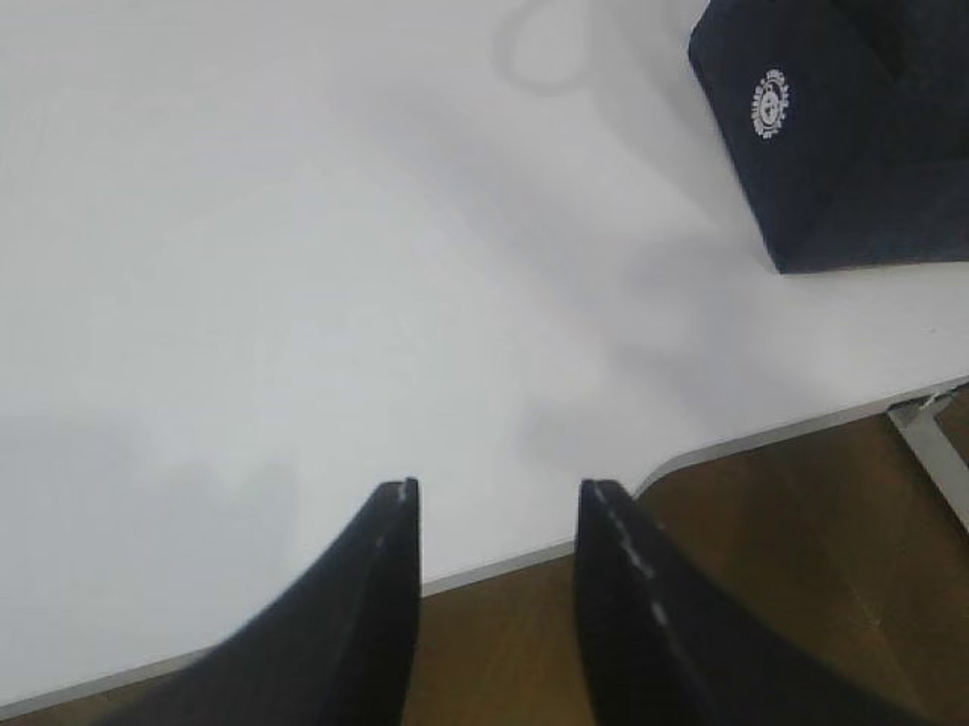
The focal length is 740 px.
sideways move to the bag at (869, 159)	Right 0.17 m
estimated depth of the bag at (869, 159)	0.35 m
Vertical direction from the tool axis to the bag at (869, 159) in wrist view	Up
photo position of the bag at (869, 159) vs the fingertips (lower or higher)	Higher
